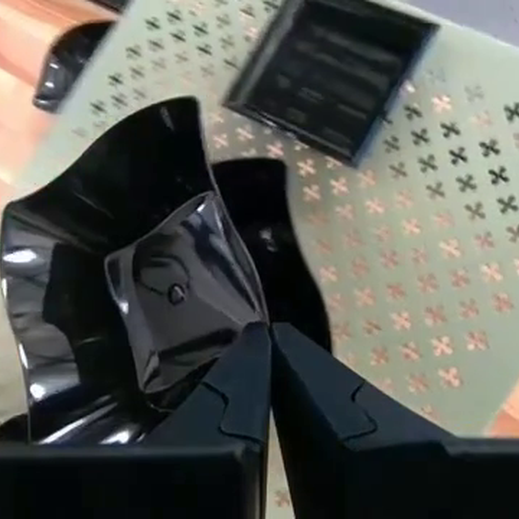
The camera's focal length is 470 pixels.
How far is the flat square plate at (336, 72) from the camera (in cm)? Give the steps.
Actual size ≈ 5.9 cm
Opposite edges: (269, 28), (391, 101)
Apparent size = √((391 - 269)² + (101 - 28)²) = 142 px
Depth = focal length × actual size / apparent size = 470 × 5.9 / 142 = 19.5 cm
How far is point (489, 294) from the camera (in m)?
0.164
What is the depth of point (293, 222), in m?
0.187
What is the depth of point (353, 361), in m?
0.174
